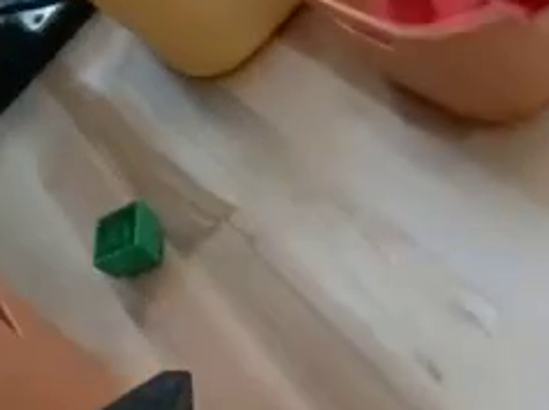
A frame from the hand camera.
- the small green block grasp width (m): 0.039
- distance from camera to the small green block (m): 0.416
